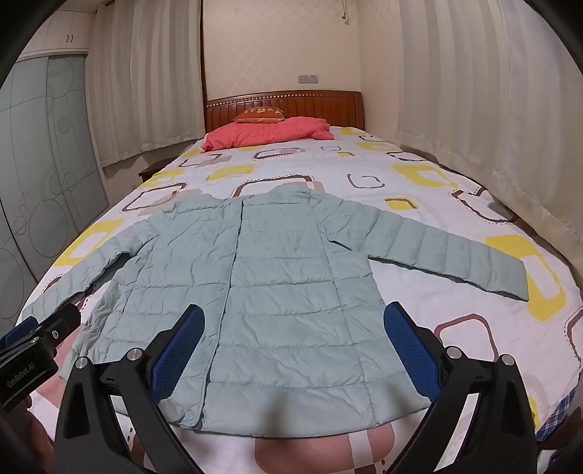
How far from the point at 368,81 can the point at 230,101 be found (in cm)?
115.0

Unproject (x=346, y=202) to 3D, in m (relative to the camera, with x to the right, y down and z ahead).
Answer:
(0.117, -0.096, 0.501)

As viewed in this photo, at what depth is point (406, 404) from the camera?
0.16m

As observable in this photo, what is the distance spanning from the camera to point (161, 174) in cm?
98.6

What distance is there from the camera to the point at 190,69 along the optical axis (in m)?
1.27

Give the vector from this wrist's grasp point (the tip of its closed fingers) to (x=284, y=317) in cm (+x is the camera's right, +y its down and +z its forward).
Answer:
(-1.3, 4.9, 13.0)

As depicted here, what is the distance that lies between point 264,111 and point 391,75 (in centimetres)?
90.1

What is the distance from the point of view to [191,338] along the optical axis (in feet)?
0.29

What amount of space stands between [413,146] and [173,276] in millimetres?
1166

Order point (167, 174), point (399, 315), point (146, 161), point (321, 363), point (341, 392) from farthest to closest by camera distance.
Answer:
1. point (146, 161)
2. point (167, 174)
3. point (321, 363)
4. point (341, 392)
5. point (399, 315)

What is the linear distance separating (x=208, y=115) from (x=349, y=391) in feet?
6.73

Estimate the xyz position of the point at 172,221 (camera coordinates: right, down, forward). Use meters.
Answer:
(-0.288, -0.055, 0.473)

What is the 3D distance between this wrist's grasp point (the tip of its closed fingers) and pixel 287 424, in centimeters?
12.5

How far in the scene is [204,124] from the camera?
1585mm

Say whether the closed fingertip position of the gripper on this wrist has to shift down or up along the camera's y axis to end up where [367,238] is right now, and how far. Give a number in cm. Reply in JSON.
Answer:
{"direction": "up", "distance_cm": 4.9}

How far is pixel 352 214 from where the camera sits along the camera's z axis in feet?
1.50

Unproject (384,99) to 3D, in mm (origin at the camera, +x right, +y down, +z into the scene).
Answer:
(608, -982, 1205)

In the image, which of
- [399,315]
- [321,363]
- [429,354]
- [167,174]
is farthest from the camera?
[167,174]

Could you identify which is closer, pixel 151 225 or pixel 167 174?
pixel 151 225

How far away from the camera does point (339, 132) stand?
5.060 ft

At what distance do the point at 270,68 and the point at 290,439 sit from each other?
83.36 inches

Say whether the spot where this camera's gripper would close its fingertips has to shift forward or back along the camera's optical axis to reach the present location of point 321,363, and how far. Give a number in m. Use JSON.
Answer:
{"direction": "forward", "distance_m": 0.076}

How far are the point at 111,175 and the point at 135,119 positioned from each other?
31.57 inches

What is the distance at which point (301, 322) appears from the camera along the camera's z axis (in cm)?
25.1

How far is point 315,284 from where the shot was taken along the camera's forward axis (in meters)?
0.30

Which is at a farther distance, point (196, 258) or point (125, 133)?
point (125, 133)
